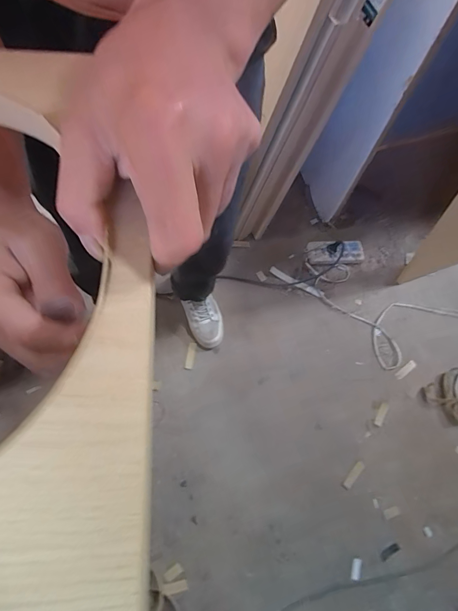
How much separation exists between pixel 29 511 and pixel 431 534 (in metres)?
1.148

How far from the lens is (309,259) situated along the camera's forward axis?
1218 millimetres

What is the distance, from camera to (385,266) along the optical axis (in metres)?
1.230

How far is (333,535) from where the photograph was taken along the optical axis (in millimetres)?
930

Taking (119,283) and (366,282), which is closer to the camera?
(119,283)

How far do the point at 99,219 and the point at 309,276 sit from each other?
1.100 meters

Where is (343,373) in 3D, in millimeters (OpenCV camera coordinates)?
(362, 213, 1102)

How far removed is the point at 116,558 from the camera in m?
0.122

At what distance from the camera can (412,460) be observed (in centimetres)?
100.1

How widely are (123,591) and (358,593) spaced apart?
105.9cm

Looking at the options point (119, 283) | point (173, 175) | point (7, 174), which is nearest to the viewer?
point (173, 175)

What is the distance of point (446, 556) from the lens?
0.917 metres

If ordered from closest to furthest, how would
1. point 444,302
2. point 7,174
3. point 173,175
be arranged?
point 173,175 → point 7,174 → point 444,302

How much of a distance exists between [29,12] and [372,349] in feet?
3.647

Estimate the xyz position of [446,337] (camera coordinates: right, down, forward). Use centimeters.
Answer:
(70.8, 10.3, 113.9)

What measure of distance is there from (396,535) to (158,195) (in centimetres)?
112.7

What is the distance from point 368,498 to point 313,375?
0.362 meters

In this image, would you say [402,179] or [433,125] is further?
[402,179]

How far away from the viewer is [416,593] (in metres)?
0.883

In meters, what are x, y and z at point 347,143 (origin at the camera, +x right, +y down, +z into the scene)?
(0.356, -0.486, 1.048)

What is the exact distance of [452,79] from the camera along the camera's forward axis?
0.768 m

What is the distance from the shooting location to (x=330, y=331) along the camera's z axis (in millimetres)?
1154

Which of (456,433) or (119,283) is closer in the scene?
(119,283)
